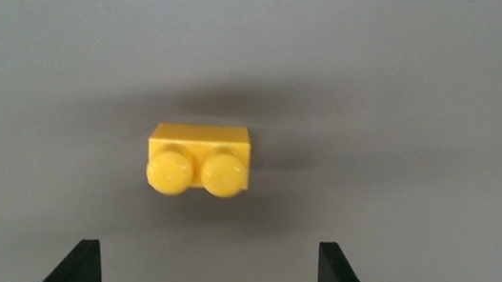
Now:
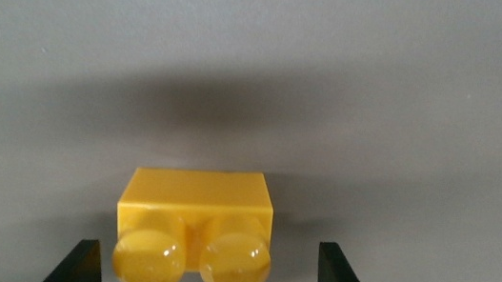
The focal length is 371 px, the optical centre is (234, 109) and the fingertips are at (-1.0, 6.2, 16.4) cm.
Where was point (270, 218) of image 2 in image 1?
[248, 150]
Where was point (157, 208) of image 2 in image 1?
[173, 142]
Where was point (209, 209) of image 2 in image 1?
[207, 143]
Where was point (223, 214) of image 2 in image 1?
[216, 147]
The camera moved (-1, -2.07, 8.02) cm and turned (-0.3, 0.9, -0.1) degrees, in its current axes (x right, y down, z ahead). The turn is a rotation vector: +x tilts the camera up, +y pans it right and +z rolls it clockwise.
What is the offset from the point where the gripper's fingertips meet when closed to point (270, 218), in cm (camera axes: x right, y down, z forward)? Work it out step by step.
In image 1: (248, 150)
Lens distortion: small
Corrected for the turn = (248, 150) rotated by (0.3, -0.9, 0.1) degrees = (242, 148)
Disparity in y = 148 − 218 = -70 px
Pixels from centre = 148 − 109 = 39 px
Depth = (focal length × move down − pixels from centre × move ahead) / disparity = (371 × (-2.07) − 39 × 8.02) / (-70) = (-767.97 − 312.78) / (-70) = -1080.75 / (-70) = 15.4 cm
Right of the camera = (x − centre x) × depth / focal length = (270 − 234) × 15.4 / 371 = 1.5 cm
Down from the camera = (y − centre y) × depth / focal length = (218 − 109) × 15.4 / 371 = 4.5 cm
From the fingertips = (right, down, depth) − fingertips = (1.5, 4.5, 15.4) − (-1.0, 6.2, 16.4) = (2.5, -1.7, -1.0) cm
Between the fingers? maybe
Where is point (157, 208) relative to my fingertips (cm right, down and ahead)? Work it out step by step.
In image 1: (173, 142)
Lens distortion: small
Corrected for the turn = (173, 142) rotated by (0.3, -0.9, 0.1) degrees = (167, 140)
Disparity in y = 140 − 208 = -68 px
Pixels from centre = 140 − 109 = 31 px
Depth = (focal length × move down − pixels from centre × move ahead) / disparity = (371 × (-2.07) − 31 × 8.02) / (-68) = (-767.97 − 248.62) / (-68) = -1016.59 / (-68) = 14.9 cm
Right of the camera = (x − centre x) × depth / focal length = (157 − 234) × 14.9 / 371 = -3.1 cm
Down from the camera = (y − centre y) × depth / focal length = (208 − 109) × 14.9 / 371 = 4.0 cm
From the fingertips = (right, down, depth) − fingertips = (-3.1, 4.0, 14.9) − (-1.0, 6.2, 16.4) = (-2.1, -2.2, -1.5) cm
Between the fingers? no
